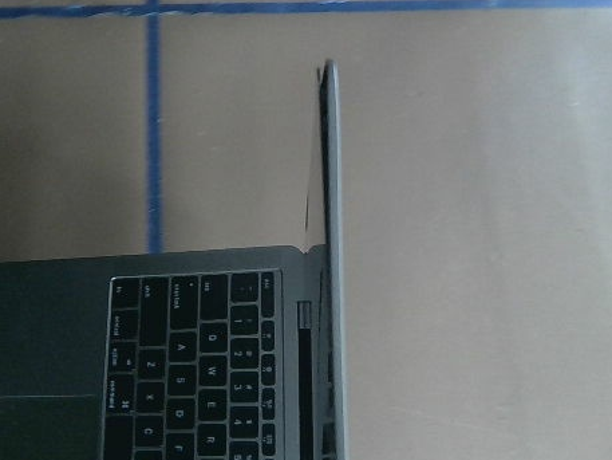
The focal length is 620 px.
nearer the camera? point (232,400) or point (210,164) Point (232,400).
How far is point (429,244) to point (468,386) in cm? About 10.1 cm.
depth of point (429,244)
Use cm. About 44.3 cm.
